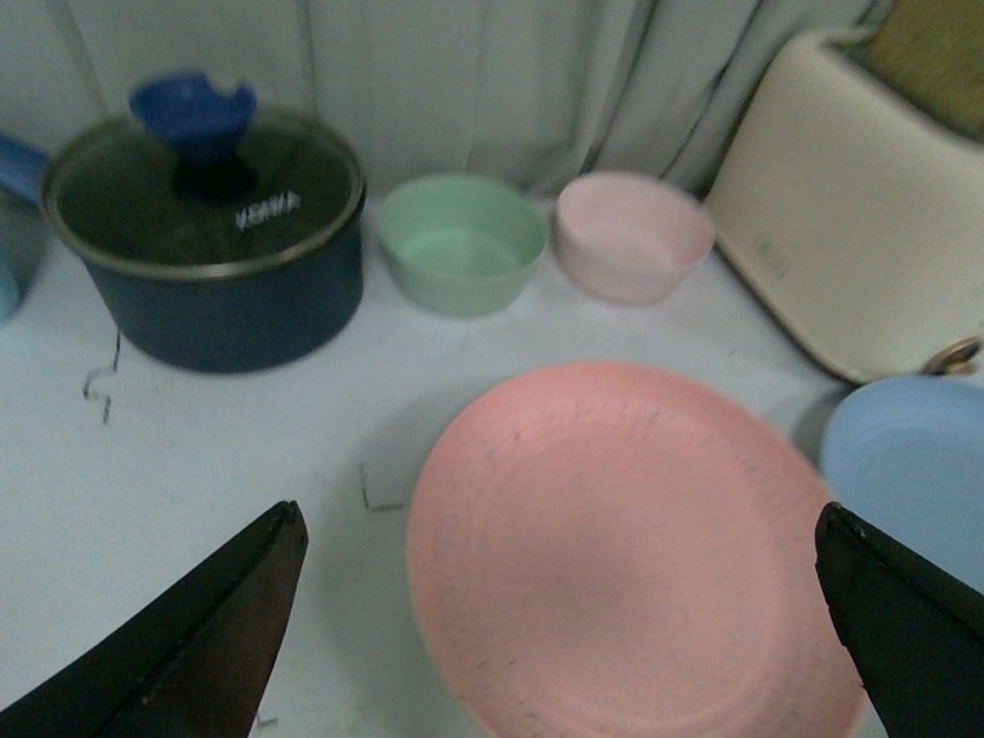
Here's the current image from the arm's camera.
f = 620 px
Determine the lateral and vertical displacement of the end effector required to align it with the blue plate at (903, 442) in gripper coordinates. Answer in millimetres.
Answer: 264 to the right and 168 down
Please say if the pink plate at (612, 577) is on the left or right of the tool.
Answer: right
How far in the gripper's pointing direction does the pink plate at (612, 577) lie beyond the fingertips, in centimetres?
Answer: 14.0
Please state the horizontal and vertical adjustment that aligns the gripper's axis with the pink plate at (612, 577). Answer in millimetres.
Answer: 53 to the right and 172 down
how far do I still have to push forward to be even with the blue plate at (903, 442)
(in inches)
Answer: 9.8
